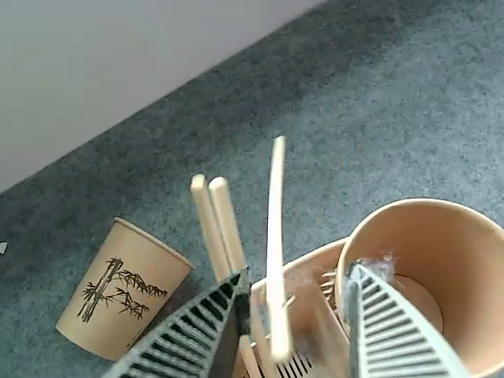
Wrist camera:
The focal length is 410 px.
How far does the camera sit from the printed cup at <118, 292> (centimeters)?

29.6 centimeters

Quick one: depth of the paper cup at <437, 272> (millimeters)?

215 millimeters

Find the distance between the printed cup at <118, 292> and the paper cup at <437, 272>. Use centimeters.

21.4 centimeters

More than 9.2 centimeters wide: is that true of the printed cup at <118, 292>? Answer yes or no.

No

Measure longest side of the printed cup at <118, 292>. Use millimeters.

90 millimeters

